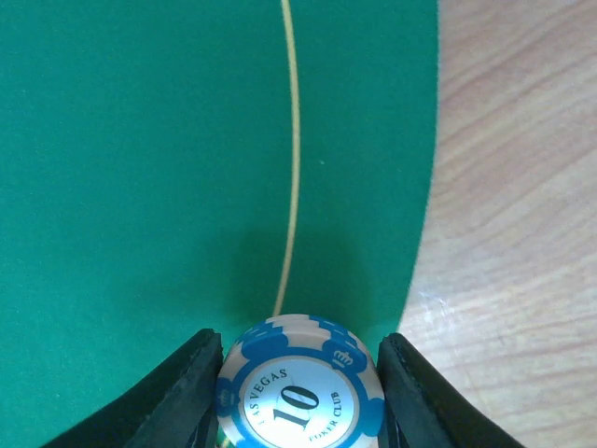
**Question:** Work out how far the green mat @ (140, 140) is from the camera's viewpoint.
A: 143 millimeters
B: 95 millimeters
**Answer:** B

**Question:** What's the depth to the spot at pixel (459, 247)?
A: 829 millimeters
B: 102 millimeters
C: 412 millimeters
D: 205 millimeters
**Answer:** B

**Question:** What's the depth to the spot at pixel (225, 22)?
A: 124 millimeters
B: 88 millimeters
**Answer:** B

